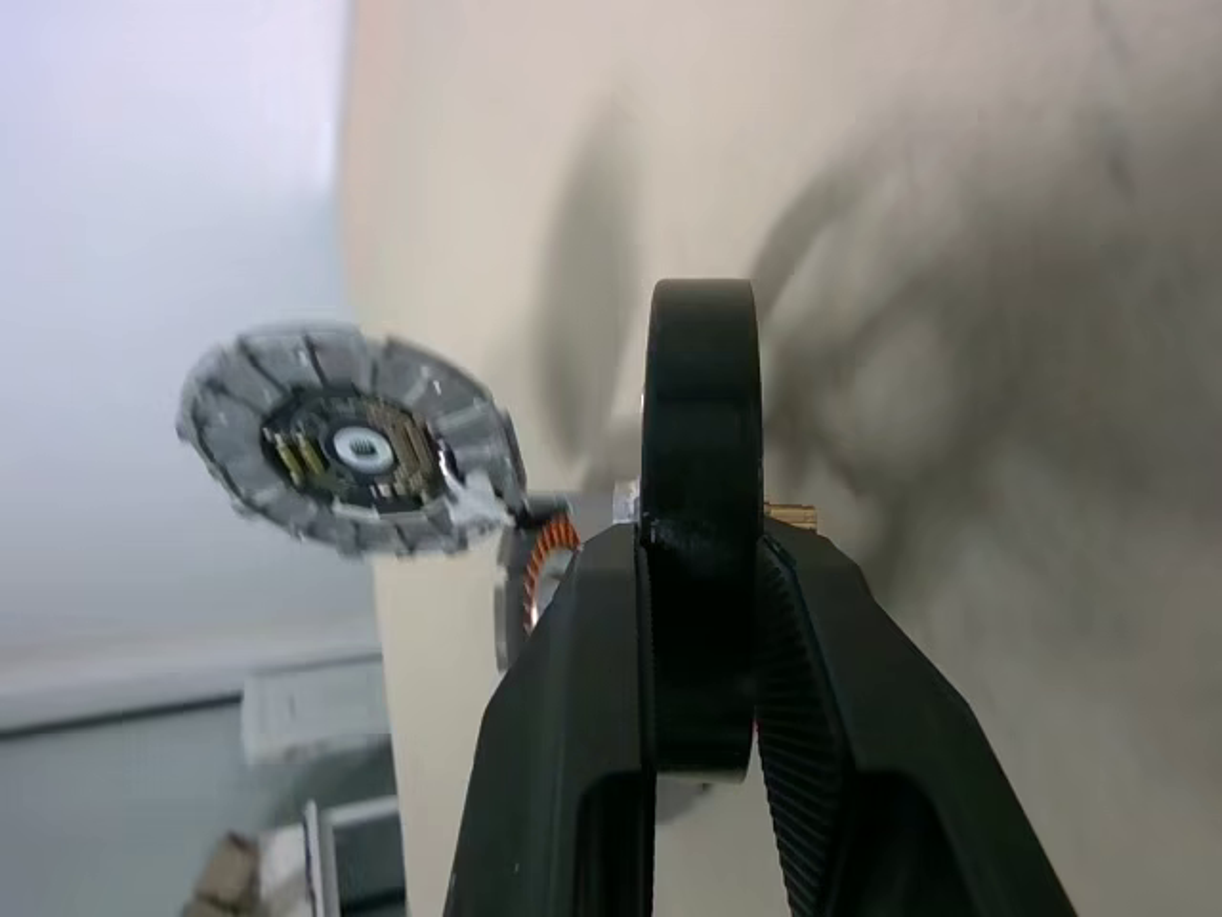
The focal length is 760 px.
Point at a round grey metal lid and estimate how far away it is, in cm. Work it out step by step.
Position in the image: (363, 444)
Opposite edges: (185, 382), (524, 500)
Size in pixels = √((524 - 185)² + (500 - 382)²) = 359 px
Real size ≈ 9.3 cm
Depth = focal length · real size / size in pixels = 760 · 9.3 / 359 = 19.7 cm
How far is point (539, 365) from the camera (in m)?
0.28
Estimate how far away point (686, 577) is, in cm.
9.0
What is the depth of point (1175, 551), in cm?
8.9
